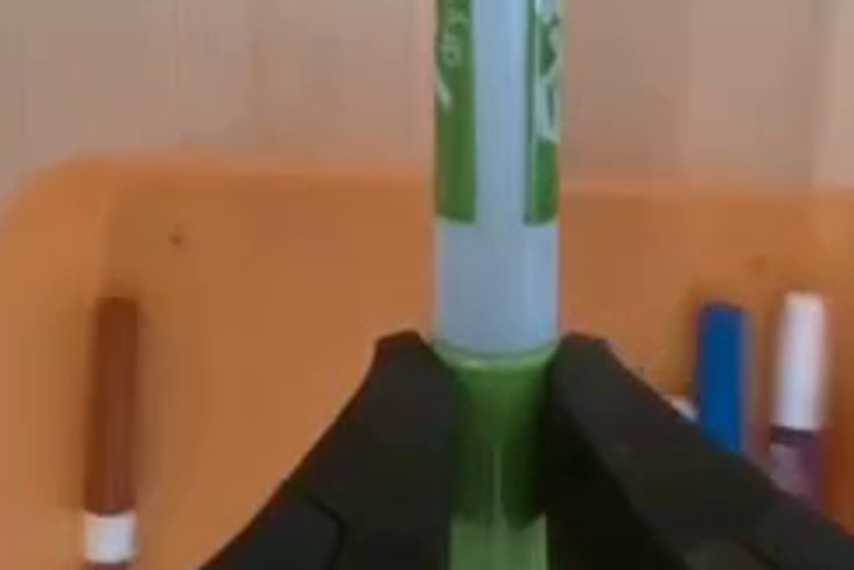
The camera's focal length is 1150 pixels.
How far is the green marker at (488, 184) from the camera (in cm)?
10.4
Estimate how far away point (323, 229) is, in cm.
24.6
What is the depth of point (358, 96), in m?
0.244
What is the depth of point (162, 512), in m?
0.255
